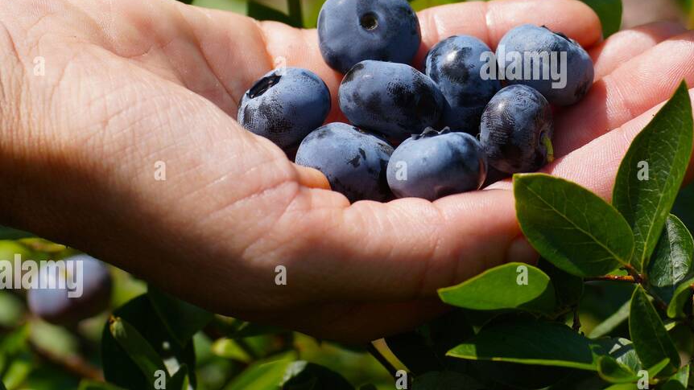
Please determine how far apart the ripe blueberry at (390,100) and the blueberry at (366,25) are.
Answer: 1.8 centimetres
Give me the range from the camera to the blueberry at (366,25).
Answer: 30.1 centimetres
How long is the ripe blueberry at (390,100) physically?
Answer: 2.1 centimetres
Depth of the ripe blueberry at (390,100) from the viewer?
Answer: 29.3 centimetres
